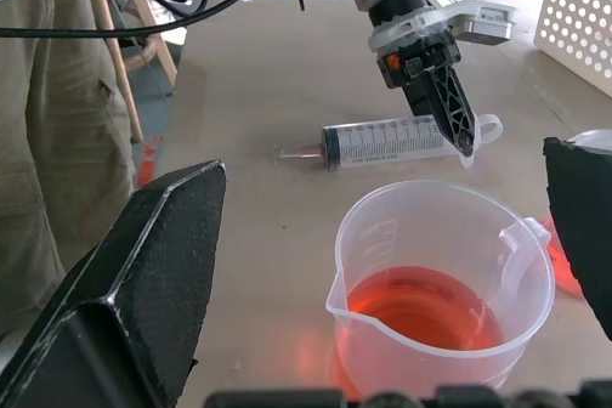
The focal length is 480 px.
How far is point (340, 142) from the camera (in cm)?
37.9
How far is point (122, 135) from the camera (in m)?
0.862
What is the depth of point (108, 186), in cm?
88.0
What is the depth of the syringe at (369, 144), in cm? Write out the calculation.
Real size ≈ 3.4 cm
Edges: (367, 122), (371, 163)
Size in the image = sqrt((371 - 367)^2 + (163 - 122)^2) = 41 px
Distance = focal length * real size / size in the image = 480 * 3.4 / 41 = 39.8 cm
